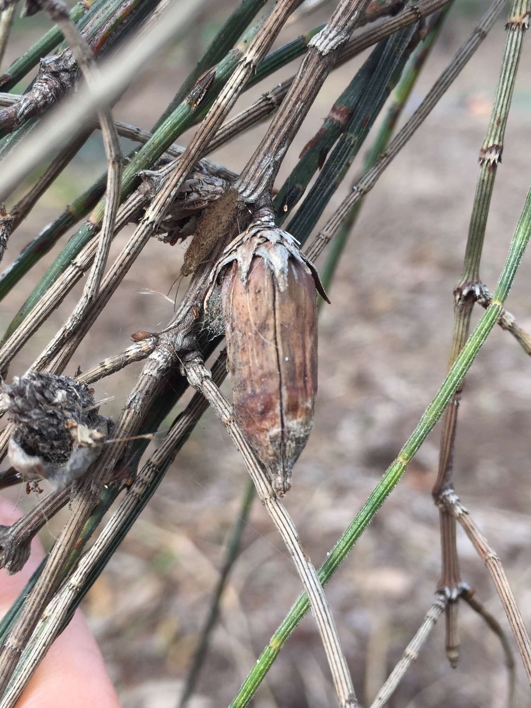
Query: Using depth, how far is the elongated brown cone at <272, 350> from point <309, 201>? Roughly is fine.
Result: Roughly 2 cm.
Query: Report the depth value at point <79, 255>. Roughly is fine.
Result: Maybe 7 cm.
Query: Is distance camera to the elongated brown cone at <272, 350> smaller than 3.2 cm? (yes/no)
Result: No.
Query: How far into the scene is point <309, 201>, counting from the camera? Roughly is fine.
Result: It's roughly 8 cm from the lens.
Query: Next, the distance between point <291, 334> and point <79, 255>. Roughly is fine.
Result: Around 2 cm.
